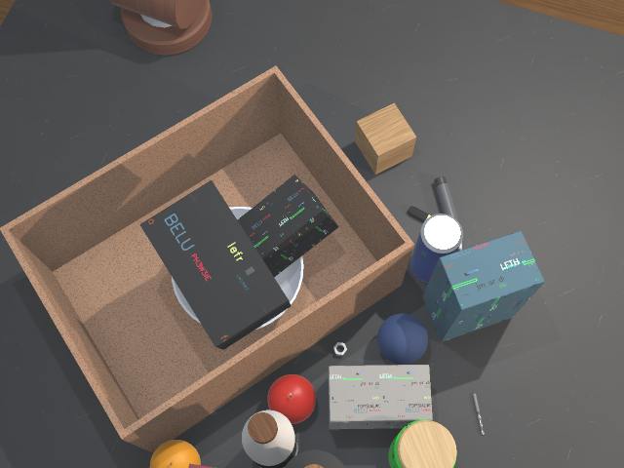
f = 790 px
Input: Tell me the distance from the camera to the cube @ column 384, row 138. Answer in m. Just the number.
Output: 1.106
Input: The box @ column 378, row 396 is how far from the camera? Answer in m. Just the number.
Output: 0.962
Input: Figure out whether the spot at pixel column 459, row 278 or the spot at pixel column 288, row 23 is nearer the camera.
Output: spot at pixel column 459, row 278
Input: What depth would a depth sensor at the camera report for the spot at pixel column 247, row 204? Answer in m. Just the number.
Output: 1.137
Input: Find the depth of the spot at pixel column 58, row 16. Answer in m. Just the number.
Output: 1.258
